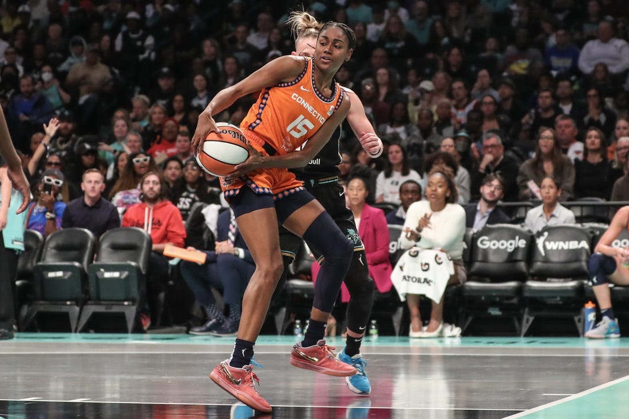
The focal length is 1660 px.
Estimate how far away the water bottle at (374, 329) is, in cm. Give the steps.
Opposite edges: (373, 319), (374, 338)
Actual size ≈ 18.4 cm
Size in pixels = √((374 − 373)² + (338 − 319)²) = 19 px
Depth = focal length × actual size ÷ size in pixels = 1660 × 18.4 ÷ 19 = 1607.6 cm
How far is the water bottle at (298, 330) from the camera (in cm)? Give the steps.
Opposite edges: (298, 319), (298, 339)
Actual size ≈ 20.3 cm
Size in pixels = 339 − 319 = 20 px
Depth = focal length × actual size ÷ size in pixels = 1660 × 20.3 ÷ 20 = 1684.9 cm
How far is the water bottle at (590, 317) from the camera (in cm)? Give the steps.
Opposite edges: (588, 301), (590, 330)
Actual size ≈ 27.0 cm
Size in pixels = √((590 − 588)² + (330 − 301)²) = 29 px
Depth = focal length × actual size ÷ size in pixels = 1660 × 27.0 ÷ 29 = 1545.5 cm
